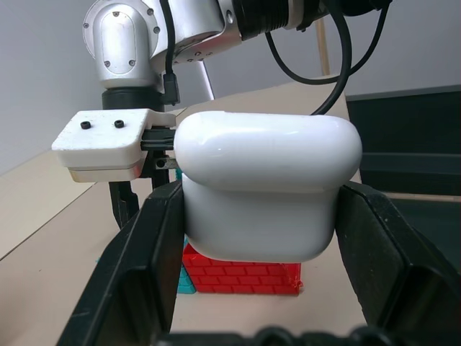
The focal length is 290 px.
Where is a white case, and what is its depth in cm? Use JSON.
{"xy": [267, 165], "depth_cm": 7.2}
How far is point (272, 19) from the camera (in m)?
0.236
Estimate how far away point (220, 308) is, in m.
0.184
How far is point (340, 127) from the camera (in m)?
0.074
